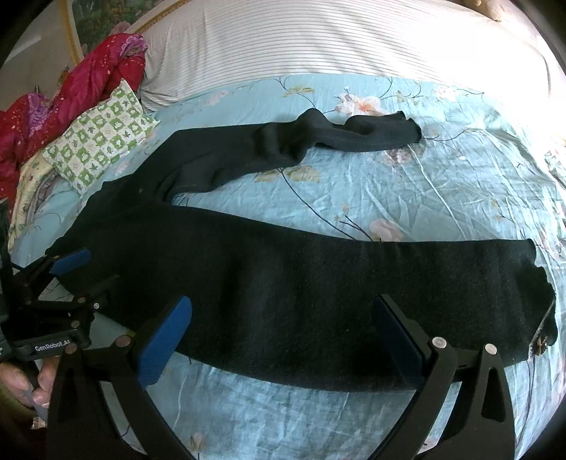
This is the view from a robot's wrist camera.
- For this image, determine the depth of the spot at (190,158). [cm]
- about 32.0 centimeters
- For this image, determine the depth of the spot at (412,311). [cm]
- about 12.5 centimeters
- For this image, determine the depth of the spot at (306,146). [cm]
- about 25.8 centimeters
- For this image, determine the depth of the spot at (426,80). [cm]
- about 33.8 centimeters
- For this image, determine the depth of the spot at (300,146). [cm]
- about 26.5 centimeters
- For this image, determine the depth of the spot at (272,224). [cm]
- about 20.9 centimeters
